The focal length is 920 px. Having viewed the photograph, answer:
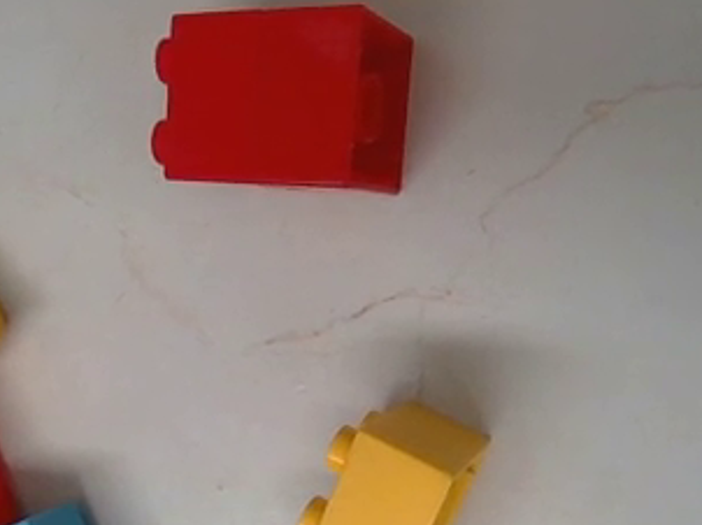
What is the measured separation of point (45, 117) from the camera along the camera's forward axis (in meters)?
0.224

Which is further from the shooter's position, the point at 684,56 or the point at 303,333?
the point at 303,333

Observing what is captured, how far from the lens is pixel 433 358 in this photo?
193mm

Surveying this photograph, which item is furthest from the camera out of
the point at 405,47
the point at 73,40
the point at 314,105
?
the point at 73,40

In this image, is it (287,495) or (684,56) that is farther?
(287,495)

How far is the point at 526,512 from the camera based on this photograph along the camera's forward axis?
187mm

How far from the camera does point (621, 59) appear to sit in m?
0.180

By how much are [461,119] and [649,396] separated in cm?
6.4

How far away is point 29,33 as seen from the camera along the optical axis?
8.86 inches

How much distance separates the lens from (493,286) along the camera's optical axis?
18.8 cm

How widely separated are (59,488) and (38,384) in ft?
0.092

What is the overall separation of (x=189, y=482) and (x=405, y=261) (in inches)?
2.95

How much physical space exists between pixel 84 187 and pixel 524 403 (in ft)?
0.378

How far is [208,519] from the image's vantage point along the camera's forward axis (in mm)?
213

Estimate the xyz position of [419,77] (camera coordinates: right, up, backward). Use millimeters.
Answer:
(13, 37, -193)

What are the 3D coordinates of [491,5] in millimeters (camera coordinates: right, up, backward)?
(26, 49, -188)

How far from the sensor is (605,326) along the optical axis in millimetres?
182

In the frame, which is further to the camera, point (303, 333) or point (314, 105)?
point (303, 333)

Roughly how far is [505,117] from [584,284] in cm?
3.6

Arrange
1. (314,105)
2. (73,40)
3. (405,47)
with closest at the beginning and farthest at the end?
(314,105) → (405,47) → (73,40)

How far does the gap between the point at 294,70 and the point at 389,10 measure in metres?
0.036

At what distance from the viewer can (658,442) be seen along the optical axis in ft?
0.588

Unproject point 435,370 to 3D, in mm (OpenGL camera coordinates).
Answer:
(17, -23, -193)
